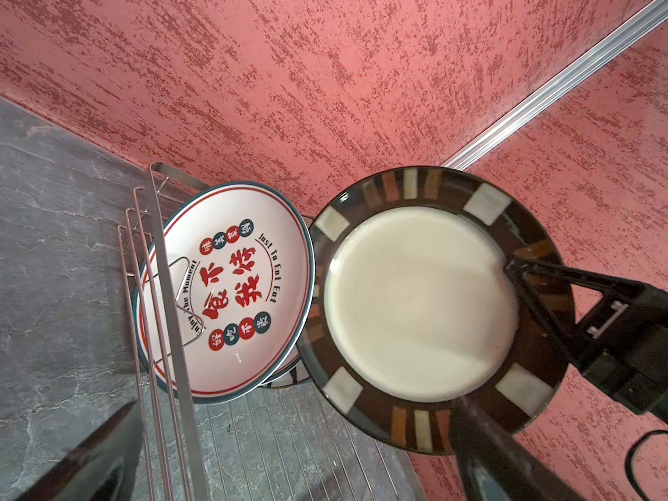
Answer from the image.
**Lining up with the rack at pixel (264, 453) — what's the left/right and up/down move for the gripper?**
Left by 3.5cm, down by 29.2cm

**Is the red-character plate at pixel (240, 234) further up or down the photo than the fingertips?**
Up

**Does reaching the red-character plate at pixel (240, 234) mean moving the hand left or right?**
Left

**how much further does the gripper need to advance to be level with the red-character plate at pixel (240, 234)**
23.2cm

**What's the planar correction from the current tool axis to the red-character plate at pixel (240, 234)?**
Left by 5.5cm, down by 5.2cm

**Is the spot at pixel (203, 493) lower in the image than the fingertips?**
Yes

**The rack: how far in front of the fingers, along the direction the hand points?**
16.4cm

